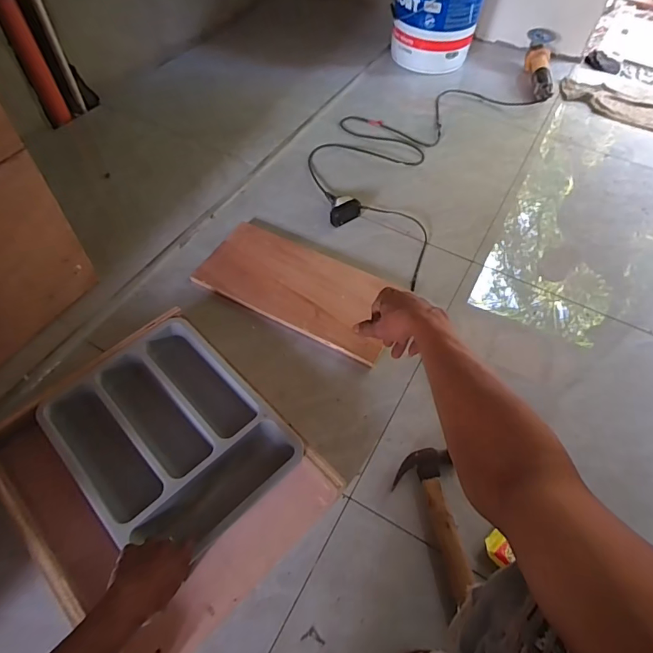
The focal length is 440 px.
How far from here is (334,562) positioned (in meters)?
0.659

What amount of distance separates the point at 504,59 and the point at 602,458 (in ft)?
4.726

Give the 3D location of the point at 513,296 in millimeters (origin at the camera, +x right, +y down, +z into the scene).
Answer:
(396, -63, 928)

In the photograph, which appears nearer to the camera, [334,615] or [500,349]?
[334,615]

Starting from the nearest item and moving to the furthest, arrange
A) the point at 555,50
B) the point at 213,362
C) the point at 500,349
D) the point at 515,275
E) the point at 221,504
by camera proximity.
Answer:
1. the point at 221,504
2. the point at 213,362
3. the point at 500,349
4. the point at 515,275
5. the point at 555,50

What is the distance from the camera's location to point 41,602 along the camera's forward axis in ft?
2.068

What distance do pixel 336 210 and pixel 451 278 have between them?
1.011 ft

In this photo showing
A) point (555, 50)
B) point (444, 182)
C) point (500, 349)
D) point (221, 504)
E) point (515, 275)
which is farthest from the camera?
point (555, 50)

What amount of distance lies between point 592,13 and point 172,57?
54.62 inches

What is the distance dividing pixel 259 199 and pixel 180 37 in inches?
30.59

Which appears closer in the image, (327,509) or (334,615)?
(334,615)

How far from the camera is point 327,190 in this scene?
3.673 feet

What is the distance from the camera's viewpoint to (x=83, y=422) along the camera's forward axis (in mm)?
699

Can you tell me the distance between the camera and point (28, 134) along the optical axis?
1065 millimetres

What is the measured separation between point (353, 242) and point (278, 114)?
19.46 inches

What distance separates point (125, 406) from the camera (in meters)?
0.733

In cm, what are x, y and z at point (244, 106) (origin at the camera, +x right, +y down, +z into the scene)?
(-22.4, -60.4, 120.0)

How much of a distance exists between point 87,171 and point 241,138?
45.7 centimetres

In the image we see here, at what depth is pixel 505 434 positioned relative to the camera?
334 millimetres

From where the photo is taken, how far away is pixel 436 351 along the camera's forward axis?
45.3 centimetres

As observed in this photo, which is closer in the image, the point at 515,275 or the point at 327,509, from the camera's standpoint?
the point at 327,509

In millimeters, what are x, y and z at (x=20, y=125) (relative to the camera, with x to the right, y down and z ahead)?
(-725, -477, 1039)

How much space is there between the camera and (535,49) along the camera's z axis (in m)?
1.440
